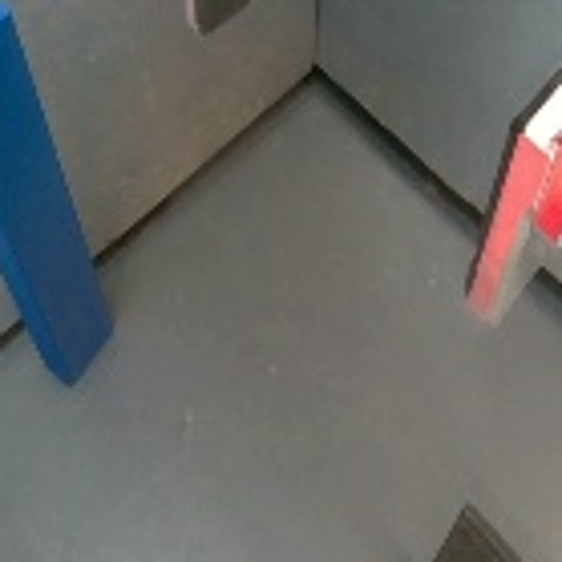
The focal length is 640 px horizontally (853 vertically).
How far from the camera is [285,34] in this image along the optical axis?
0.396m

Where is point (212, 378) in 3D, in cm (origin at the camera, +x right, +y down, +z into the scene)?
(-3.4, 3.6, 32.1)

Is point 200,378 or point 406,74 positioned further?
point 406,74

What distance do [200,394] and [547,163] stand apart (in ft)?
0.773

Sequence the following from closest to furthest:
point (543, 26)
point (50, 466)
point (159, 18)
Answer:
point (50, 466) → point (543, 26) → point (159, 18)

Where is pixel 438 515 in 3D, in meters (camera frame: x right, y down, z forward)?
(0.072, 0.080, 0.287)

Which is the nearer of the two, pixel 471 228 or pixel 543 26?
pixel 543 26

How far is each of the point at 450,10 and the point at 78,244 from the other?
0.750 ft

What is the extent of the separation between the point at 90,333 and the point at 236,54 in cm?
15.3

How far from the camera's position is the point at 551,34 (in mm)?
328

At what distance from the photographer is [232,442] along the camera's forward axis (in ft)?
1.002

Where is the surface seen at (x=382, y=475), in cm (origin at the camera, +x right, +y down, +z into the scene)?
(4.7, 6.8, 29.6)

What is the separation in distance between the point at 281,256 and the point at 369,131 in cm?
9.2

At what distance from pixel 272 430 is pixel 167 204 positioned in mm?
125

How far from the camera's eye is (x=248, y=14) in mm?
382

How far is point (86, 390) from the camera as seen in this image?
1.048ft

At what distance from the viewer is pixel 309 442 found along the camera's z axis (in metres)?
0.304

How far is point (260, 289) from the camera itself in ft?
1.130

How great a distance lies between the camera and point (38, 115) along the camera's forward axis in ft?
0.784

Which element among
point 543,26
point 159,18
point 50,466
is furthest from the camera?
point 159,18

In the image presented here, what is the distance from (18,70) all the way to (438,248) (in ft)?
0.742

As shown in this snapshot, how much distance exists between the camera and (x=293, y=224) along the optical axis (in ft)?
1.192
